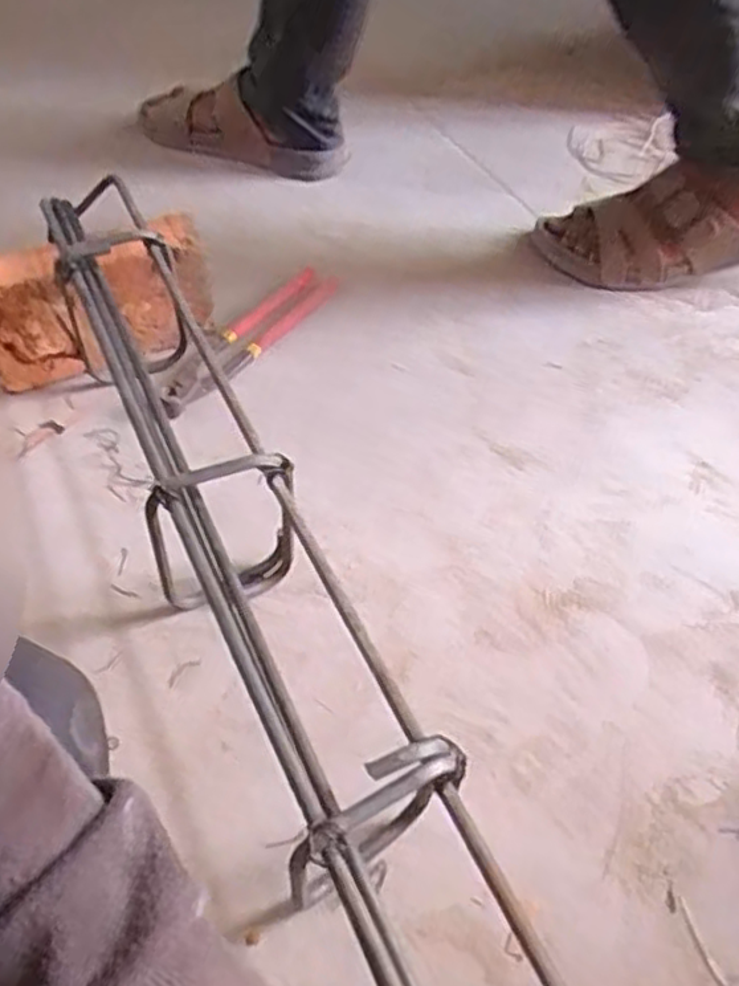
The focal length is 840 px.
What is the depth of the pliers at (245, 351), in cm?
75.4
